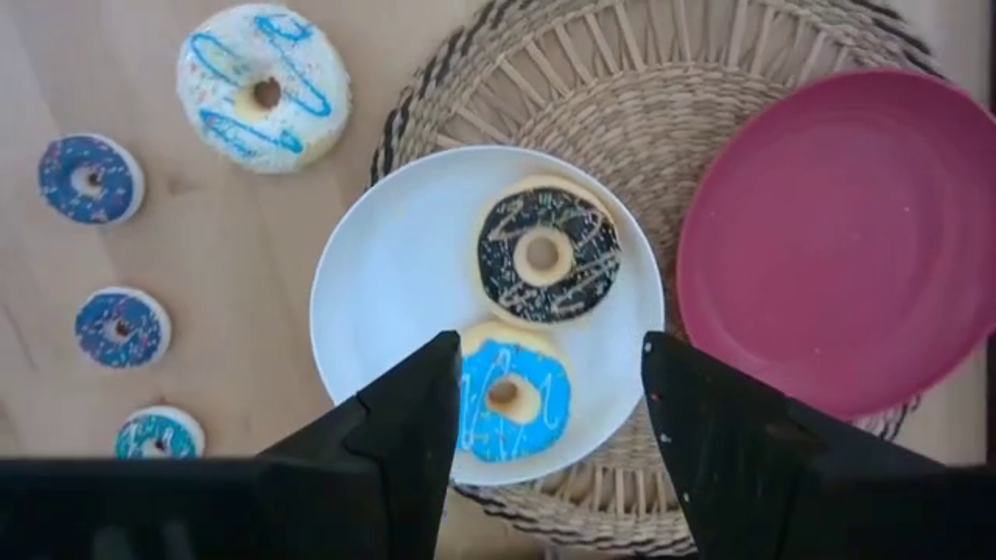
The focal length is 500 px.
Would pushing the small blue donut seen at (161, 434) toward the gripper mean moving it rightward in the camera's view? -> yes
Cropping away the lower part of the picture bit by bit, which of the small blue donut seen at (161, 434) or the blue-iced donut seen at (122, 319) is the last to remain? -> the blue-iced donut
